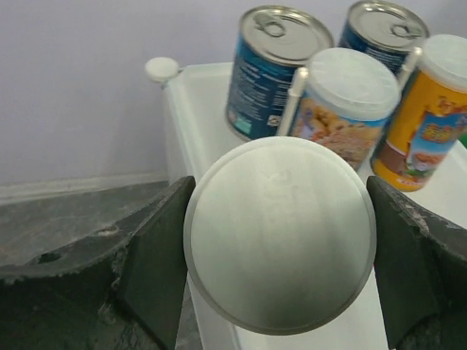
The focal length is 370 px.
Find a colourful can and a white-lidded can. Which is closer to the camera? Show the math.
Colourful can: at (280, 36), depth: about 33.0 cm
White-lidded can: at (350, 99), depth: about 22.8 cm
Comparison: 22.8 < 33.0
Closer to the camera: white-lidded can
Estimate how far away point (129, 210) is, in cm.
62.4
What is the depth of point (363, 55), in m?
0.266
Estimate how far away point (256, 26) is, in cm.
32.9
